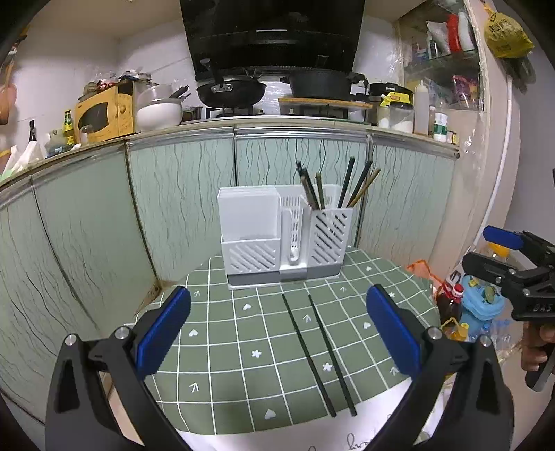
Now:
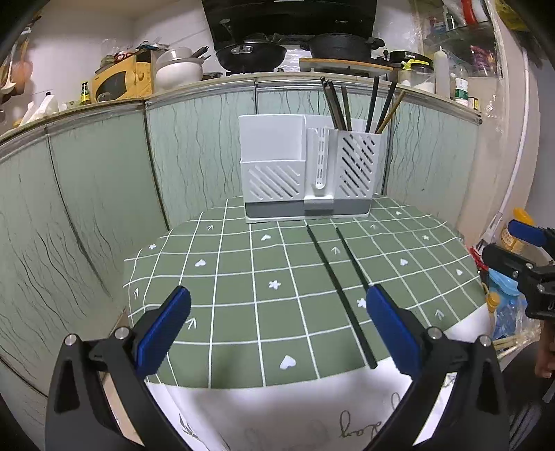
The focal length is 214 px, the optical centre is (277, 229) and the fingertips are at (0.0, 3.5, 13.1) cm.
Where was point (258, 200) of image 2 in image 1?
[238, 272]
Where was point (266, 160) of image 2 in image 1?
[245, 240]
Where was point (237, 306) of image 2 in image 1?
[228, 373]
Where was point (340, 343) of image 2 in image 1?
[309, 399]
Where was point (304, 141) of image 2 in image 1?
[279, 221]
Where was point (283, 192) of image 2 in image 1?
[261, 265]
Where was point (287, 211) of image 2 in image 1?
[265, 279]
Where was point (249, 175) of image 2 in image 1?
[230, 253]
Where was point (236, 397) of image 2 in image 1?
[235, 439]
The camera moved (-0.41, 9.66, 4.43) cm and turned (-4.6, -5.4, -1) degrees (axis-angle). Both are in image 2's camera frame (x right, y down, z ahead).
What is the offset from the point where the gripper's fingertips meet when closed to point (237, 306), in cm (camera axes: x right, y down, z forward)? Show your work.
Same point in image 1: (228, 373)
Lens distortion: too large to triangulate
Depth by eye ~ 22.7 cm
Right of the camera ~ -4.5 cm
Down from the camera ~ 8.7 cm
From the fingertips = (right, down, depth) - fingertips = (-4.5, 8.7, 22.7) - (0.0, 3.5, 13.1) = (-4.5, 5.2, 9.6) cm
Is that point where the fingertips would close? no
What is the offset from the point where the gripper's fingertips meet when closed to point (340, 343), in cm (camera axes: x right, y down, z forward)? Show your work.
Same point in image 1: (309, 399)
Lens distortion: too large to triangulate
Depth by eye ~ 18.4 cm
Right of the camera ~ 6.3 cm
Down from the camera ~ 11.3 cm
From the fingertips = (right, down, depth) - fingertips = (6.3, 11.3, 18.4) - (0.0, 3.5, 13.1) = (6.3, 7.8, 5.3) cm
Is that point where the fingertips would close? no
